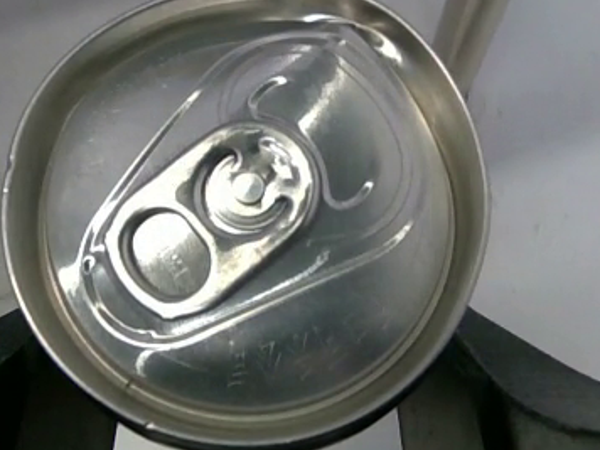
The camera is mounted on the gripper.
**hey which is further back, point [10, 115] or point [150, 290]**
The more distant is point [10, 115].

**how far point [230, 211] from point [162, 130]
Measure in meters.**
Best guess: 0.017 m.

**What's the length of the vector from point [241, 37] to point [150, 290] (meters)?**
approx 0.044 m

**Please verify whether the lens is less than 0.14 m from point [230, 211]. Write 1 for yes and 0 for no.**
1

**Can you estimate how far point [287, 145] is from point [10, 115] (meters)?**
Best guess: 0.257 m.

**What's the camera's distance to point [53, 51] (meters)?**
I'd estimate 0.329 m.

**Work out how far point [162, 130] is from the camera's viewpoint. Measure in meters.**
I'd say 0.099 m.

